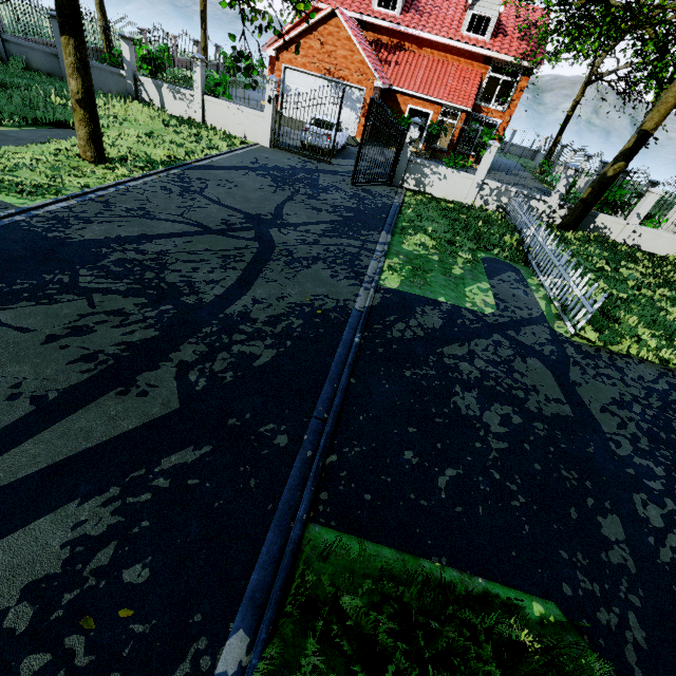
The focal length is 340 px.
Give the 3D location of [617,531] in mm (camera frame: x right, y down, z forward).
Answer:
(3282, 2277, 3971)

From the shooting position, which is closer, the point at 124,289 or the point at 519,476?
the point at 519,476

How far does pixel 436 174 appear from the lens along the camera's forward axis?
14.8 m

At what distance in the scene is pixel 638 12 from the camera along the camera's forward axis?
12758 millimetres

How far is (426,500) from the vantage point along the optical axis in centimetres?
380

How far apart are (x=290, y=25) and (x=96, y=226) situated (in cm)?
2537

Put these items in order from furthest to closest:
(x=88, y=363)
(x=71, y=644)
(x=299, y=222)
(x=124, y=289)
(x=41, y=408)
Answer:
(x=299, y=222) > (x=124, y=289) > (x=88, y=363) > (x=41, y=408) > (x=71, y=644)

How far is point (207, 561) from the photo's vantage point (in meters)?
2.98

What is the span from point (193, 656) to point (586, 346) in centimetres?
823

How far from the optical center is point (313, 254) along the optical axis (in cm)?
809

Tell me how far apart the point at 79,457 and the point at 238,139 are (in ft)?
50.7

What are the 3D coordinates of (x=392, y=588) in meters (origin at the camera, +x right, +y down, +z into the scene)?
(0.48, 2.20, 2.96)

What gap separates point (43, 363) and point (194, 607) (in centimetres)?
337

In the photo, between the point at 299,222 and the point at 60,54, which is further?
the point at 60,54

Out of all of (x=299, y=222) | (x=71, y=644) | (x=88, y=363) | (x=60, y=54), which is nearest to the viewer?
(x=71, y=644)

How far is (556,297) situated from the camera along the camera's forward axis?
8297 mm

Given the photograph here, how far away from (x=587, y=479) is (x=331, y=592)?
3727 mm

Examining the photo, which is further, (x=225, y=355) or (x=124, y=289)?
(x=124, y=289)

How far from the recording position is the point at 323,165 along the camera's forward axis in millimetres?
15141

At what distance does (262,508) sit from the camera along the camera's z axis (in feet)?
11.3

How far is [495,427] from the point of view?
16.0 ft

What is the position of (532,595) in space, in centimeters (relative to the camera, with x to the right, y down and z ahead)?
(188, 248, 326)

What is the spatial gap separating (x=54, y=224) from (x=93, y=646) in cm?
714
